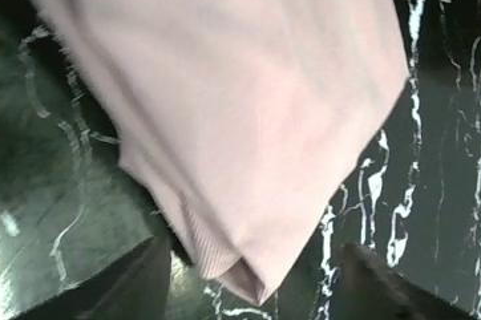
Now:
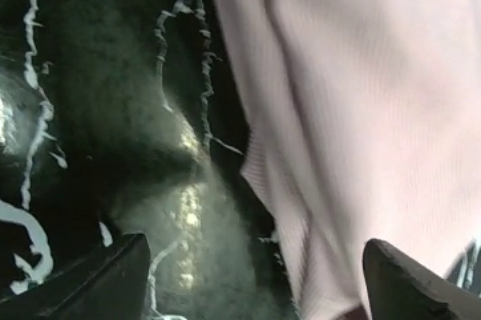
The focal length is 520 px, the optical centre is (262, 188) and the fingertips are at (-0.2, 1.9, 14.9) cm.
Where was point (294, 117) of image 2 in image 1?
[138, 119]
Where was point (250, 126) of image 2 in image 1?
[114, 124]
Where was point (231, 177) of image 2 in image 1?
[112, 166]
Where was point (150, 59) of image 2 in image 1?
[19, 78]
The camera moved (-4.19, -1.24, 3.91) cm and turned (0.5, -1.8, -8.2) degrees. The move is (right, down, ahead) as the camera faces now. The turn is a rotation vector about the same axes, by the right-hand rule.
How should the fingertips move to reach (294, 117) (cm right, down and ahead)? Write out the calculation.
Same point in image 1: (138, 119)
Lens distortion: small
Corrected for the turn = (138, 119) rotated by (-0.5, 1.8, 8.2) degrees = (166, 108)
Parallax in x = 166 - 294 = -128 px
Pixels from centre = 166 - 262 = -96 px
Depth = (focal length * move right - pixels from centre * move ahead) / parallax = (520 * (-4.19) - (-96) * 3.91) / (-128) = (-2178.8 - (-375.36)) / (-128) = -1803.44 / (-128) = 14.1 cm
Right of the camera = (x - centre x) * depth / focal length = (294 - 262) * 14.1 / 520 = 0.9 cm
Down from the camera = (y - centre y) * depth / focal length = (117 - 188) * 14.1 / 520 = -1.9 cm
Offset = (right, down, depth) - fingertips = (0.9, -1.9, 14.1) - (-0.2, 1.9, 14.9) = (1.1, -3.8, -0.8) cm
Would the fingertips close on that exact spot? no
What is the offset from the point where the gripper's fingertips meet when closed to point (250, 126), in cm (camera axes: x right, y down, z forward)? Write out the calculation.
Same point in image 1: (114, 124)
Lens distortion: small
Corrected for the turn = (114, 124) rotated by (-0.5, 1.8, 8.2) degrees = (142, 110)
Parallax in x = 142 - 250 = -108 px
Pixels from centre = 142 - 262 = -120 px
Depth = (focal length * move right - pixels from centre * move ahead) / parallax = (520 * (-4.19) - (-120) * 3.91) / (-108) = (-2178.8 - (-469.2)) / (-108) = -1709.6 / (-108) = 15.8 cm
Right of the camera = (x - centre x) * depth / focal length = (250 - 262) * 15.8 / 520 = -0.4 cm
Down from the camera = (y - centre y) * depth / focal length = (126 - 188) * 15.8 / 520 = -1.9 cm
Offset = (right, down, depth) - fingertips = (-0.4, -1.9, 15.8) - (-0.2, 1.9, 14.9) = (-0.2, -3.8, 0.9) cm
Would the fingertips close on that exact spot? no
